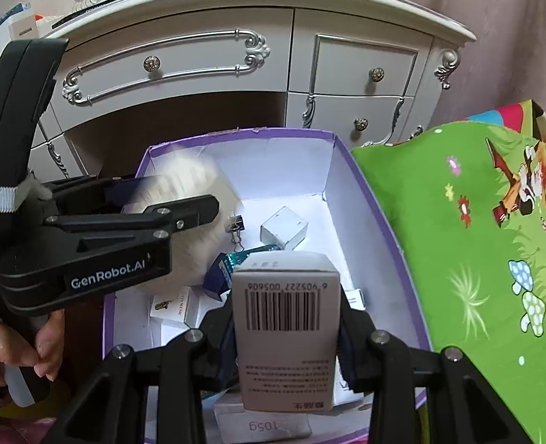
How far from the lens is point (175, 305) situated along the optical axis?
0.23 m

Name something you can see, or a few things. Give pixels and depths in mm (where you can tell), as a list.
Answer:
- bin (367, 197): 237 mm
- binder clip (236, 230)
- green mat (490, 275): 179 mm
- white box (286, 324): 85 mm

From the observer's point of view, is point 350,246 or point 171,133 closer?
point 350,246

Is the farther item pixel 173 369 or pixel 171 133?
pixel 171 133

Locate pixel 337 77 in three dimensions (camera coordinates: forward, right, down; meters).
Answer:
(0.363, 0.104, -0.243)

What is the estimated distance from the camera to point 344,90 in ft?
1.26

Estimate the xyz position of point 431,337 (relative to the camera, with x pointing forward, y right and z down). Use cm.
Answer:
(14.9, 12.0, 8.8)

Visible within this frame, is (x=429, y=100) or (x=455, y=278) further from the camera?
(x=429, y=100)

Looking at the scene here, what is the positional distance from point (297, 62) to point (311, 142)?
0.516 ft

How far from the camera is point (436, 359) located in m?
0.06

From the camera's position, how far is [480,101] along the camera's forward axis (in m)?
0.44

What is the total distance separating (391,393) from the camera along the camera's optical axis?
5.0cm

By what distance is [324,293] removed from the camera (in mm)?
84

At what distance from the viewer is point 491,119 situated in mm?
224

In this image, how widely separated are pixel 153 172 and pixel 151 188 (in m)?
0.17

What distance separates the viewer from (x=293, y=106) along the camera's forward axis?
16.10 inches

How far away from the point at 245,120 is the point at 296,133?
216mm

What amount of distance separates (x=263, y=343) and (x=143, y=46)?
0.43 metres
